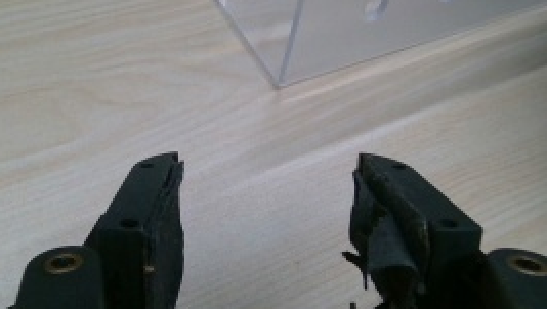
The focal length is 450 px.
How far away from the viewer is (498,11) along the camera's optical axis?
0.231 metres

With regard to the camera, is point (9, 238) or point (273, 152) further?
point (273, 152)

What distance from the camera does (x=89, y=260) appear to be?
6.7 centimetres

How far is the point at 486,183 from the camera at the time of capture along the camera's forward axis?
0.181 metres

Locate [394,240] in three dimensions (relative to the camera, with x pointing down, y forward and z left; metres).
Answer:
(0.016, 0.086, -0.023)

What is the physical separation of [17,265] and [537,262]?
13.7cm

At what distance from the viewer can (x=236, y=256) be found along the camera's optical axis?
147 mm

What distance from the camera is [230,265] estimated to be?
0.145 m

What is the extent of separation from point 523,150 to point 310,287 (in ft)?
0.369

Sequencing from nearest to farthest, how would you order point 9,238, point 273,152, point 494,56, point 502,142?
1. point 9,238
2. point 273,152
3. point 502,142
4. point 494,56

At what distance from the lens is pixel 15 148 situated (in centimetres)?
15.5

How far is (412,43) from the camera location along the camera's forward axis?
217mm

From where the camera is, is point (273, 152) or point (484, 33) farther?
point (484, 33)

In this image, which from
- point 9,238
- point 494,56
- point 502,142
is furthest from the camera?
point 494,56

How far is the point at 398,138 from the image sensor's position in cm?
18.7

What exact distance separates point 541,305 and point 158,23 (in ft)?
0.609

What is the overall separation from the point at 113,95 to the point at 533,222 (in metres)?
0.169

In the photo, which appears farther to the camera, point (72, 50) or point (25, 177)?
point (72, 50)

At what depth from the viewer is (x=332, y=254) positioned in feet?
0.502

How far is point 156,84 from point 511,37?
177 mm

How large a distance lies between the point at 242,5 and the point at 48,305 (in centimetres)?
18.6

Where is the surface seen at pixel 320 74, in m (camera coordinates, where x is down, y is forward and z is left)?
(-0.035, 0.199, -0.020)

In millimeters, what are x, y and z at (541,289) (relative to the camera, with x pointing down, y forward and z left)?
(19, 66, -38)
